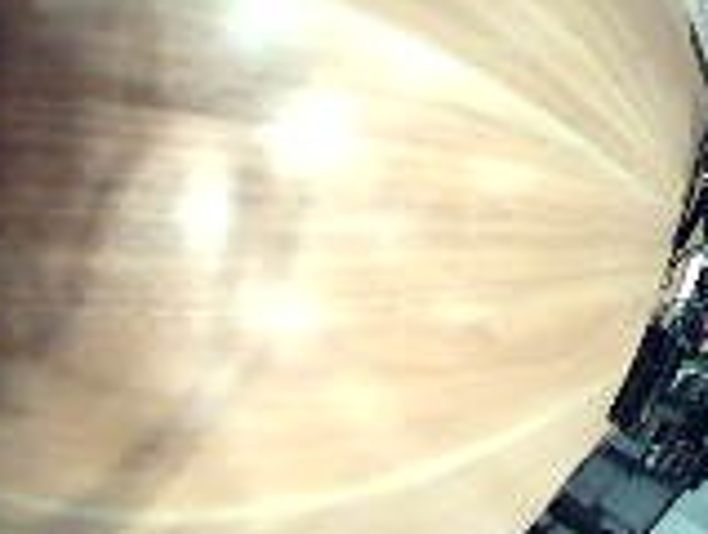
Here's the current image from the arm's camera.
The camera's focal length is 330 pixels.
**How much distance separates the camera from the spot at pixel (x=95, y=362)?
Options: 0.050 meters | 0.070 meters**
0.070 meters

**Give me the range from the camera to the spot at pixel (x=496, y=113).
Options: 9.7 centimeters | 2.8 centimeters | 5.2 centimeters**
9.7 centimeters

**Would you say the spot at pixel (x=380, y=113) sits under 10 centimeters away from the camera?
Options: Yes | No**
Yes

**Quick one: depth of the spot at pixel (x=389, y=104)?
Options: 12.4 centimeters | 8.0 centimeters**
8.0 centimeters

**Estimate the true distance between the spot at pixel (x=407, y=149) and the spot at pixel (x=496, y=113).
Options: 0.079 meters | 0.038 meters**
0.038 meters

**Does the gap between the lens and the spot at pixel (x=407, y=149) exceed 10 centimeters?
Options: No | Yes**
No

